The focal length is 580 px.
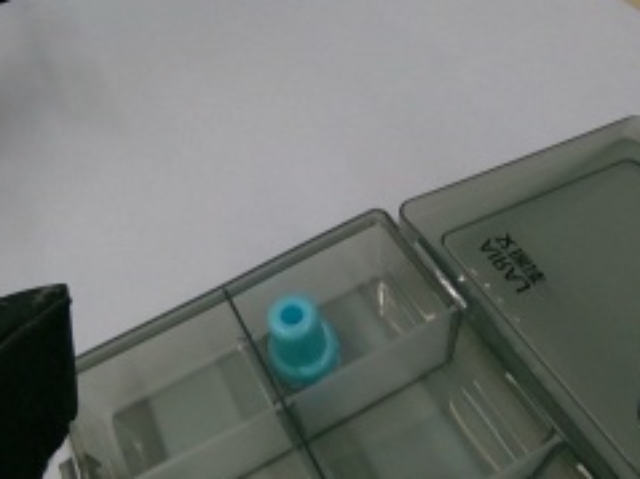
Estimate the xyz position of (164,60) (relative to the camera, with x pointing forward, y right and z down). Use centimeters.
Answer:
(35.6, -9.5, -11.0)

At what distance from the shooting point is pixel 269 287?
211 mm

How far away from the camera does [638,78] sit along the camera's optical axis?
30.0cm

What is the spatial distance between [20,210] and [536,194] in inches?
9.88

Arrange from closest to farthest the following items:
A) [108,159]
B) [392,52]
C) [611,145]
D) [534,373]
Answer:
[534,373], [611,145], [108,159], [392,52]

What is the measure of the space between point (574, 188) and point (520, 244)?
42 millimetres

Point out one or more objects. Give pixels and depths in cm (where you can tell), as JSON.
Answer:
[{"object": "clear grey lid", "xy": [617, 271]}, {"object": "small blue cap", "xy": [301, 338], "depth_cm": 19.4}]

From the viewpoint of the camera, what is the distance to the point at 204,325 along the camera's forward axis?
0.21 metres

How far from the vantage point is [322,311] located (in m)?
0.24

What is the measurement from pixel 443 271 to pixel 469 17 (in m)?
0.20

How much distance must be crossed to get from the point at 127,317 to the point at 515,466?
16.7 cm

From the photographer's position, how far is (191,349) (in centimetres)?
21.8

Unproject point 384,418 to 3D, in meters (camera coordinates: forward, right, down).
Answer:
(0.211, 0.023, 0.065)

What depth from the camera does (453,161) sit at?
28.1cm

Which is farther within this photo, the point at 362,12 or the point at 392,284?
the point at 362,12

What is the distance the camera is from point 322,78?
0.33m

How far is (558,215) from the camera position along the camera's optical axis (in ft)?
0.81

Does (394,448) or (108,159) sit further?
(108,159)
